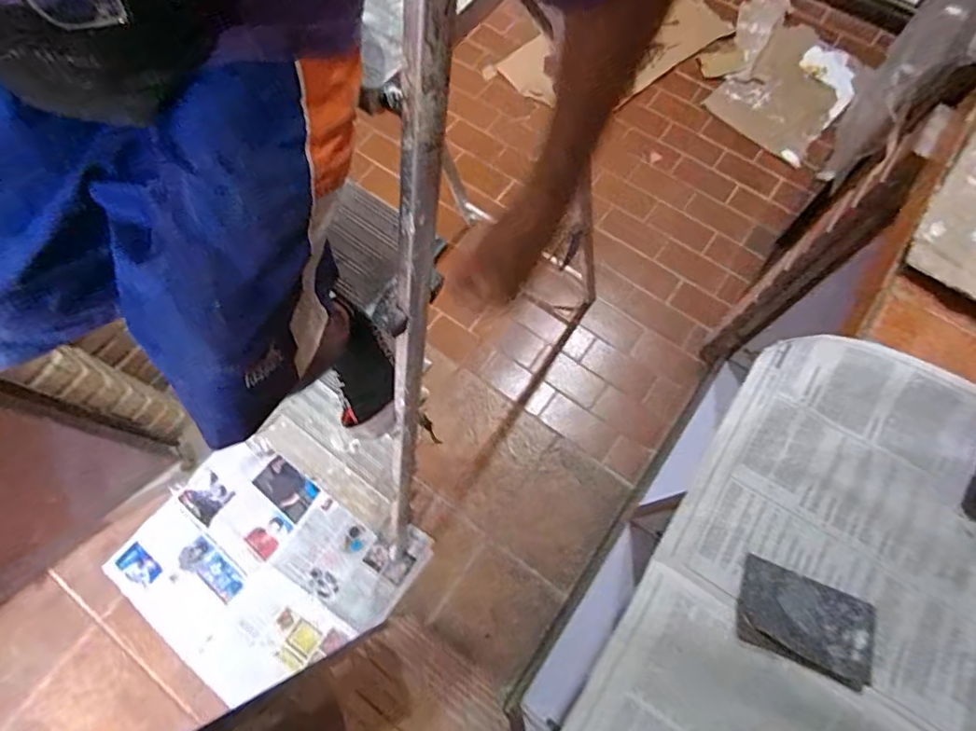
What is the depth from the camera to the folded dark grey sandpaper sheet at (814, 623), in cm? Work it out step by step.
Opposite edges: (738, 593), (873, 654)
Actual span across the line of sight ≈ 12.6 cm
Apparent span = √((873 - 738)² + (654 - 593)²) = 148 px
Focal length ≈ 520 px
Distance from the camera = focal length × actual span / apparent span = 520 × 12.6 / 148 = 44.3 cm
